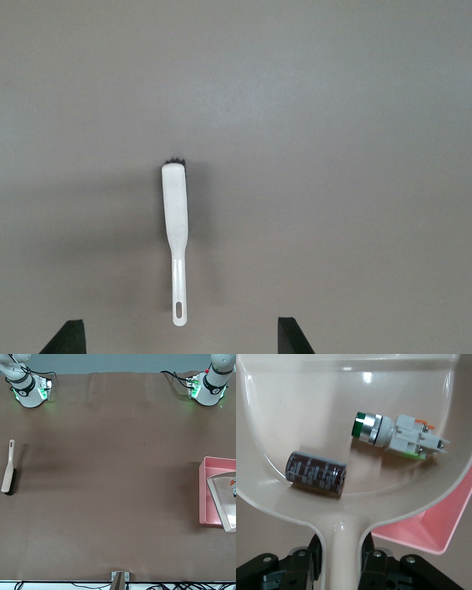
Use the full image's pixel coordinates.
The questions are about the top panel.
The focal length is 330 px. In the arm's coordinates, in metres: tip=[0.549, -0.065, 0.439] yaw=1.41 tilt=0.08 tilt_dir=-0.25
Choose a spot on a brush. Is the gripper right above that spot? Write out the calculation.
Brush: pixel (174, 220)
Going straight down, the gripper lands at: (196, 191)
Offset right in the image ≈ -0.038 m
Offset up in the image ≈ -0.046 m
Image right, in the arm's axes = (cos(yaw), sin(yaw)) = (cos(1.41), sin(1.41)) = (0.160, 0.987)
Image up, in the arm's axes = (-sin(yaw), cos(yaw)) = (-0.987, 0.160)
Move = offset right × image right + offset up × image up = -0.038 × (0.160, 0.987) + (-0.046) × (-0.987, 0.160) = (0.039, -0.045) m
New position = tip + move = (0.549, -0.065) + (0.039, -0.045) = (0.588, -0.110) m
Length of the move = √(0.039² + (-0.045)²) = 0.060 m
Lined up (within 0.02 m)? 0.060 ≥ 0.02, so no
